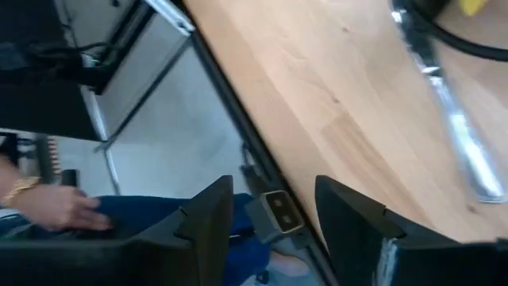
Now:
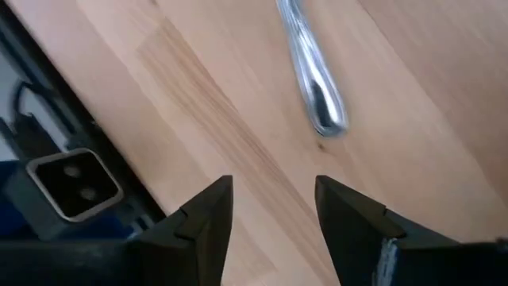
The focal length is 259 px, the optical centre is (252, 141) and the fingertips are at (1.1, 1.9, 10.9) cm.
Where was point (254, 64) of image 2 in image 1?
[412, 142]
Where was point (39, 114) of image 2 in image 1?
[255, 166]
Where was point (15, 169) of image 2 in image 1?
[253, 197]
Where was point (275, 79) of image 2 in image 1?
[431, 153]
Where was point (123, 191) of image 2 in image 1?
[301, 223]
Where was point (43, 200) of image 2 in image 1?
[266, 217]
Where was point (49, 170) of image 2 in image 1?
[269, 200]
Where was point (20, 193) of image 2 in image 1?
[254, 211]
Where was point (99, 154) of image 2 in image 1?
[289, 194]
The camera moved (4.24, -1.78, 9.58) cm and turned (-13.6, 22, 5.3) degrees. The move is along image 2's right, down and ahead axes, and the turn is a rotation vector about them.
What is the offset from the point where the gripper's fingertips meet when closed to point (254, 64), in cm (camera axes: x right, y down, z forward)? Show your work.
Same point in image 1: (412, 142)
Lens distortion: small
Corrected for the turn = (412, 142) rotated by (13.6, -22, -5.3) degrees = (296, 74)
Shift in x = 296 − 254 = 42 px
Pixels from centre = 296 − 252 = 44 px
Depth = (focal length × move right − pixels from centre × move ahead) / shift = (259 × 4.24 − 44 × 9.58) / 42 = (1098.16 − 421.52) / 42 = 676.64 / 42 = 16.1 cm
Right of the camera = (x − centre x) × depth / focal length = (254 − 252) × 16.1 / 259 = 0.1 cm
Down from the camera = (y − centre y) × depth / focal length = (64 − 141) × 16.1 / 259 = -4.8 cm
From the fingertips = (right, down, depth) − fingertips = (0.1, -4.8, 16.1) − (1.1, 1.9, 10.9) = (-1.0, -6.7, 5.2) cm
Is that point where the fingertips would close? no
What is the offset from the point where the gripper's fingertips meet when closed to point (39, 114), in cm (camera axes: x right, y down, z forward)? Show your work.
Same point in image 1: (255, 166)
Lens distortion: small
Corrected for the turn = (255, 166) rotated by (13.6, -22, -5.3) degrees = (150, 108)
Shift in x = 150 − 39 = 111 px
Pixels from centre = 150 − 252 = -102 px
Depth = (focal length × move right − pixels from centre × move ahead) / shift = (259 × 4.24 − (-102) × 9.58) / 111 = (1098.16 − (-977.16)) / 111 = 2075.32 / 111 = 18.7 cm
Right of the camera ≈ -15.6 cm
Down from the camera ≈ -2.0 cm
From the fingertips = (right, down, depth) − fingertips = (-15.6, -2.0, 18.7) − (1.1, 1.9, 10.9) = (-16.7, -3.9, 7.8) cm
Is that point where the fingertips would close? no
